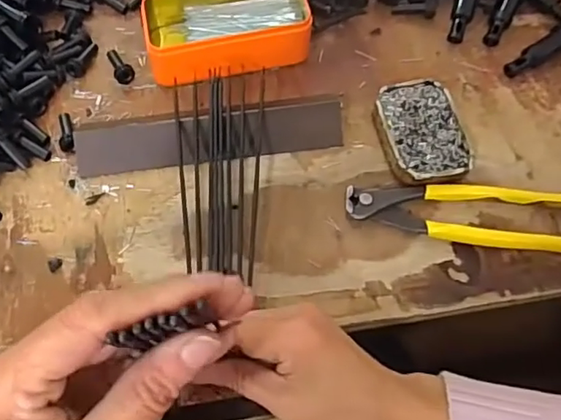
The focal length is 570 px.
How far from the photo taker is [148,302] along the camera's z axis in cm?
19.4

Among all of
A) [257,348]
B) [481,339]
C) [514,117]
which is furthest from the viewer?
[481,339]

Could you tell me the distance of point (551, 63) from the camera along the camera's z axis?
51.3cm

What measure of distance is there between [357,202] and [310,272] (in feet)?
0.211

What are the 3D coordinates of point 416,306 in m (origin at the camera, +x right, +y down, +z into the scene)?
(0.092, 0.065, 0.425)

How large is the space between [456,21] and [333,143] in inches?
6.51

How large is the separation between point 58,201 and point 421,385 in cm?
29.4

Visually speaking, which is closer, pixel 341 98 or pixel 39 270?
pixel 39 270

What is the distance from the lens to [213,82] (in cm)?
46.2

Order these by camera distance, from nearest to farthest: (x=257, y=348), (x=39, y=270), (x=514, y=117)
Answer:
(x=257, y=348) < (x=39, y=270) < (x=514, y=117)

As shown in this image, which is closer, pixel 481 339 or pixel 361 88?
pixel 361 88

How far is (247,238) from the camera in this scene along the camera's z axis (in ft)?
1.404

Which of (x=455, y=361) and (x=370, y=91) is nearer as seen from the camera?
(x=370, y=91)

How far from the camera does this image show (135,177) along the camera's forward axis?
457 millimetres

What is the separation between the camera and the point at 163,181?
456 mm

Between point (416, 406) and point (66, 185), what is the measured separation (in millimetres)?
300

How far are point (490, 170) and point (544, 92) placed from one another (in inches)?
3.61

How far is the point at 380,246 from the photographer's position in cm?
44.2

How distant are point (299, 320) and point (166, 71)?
9.54 inches

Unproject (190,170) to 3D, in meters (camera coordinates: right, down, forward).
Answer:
(-0.071, -0.032, 0.439)

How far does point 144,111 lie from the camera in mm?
483

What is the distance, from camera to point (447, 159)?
456 millimetres

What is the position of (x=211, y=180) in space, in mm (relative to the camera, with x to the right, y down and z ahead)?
(-55, -24, 439)
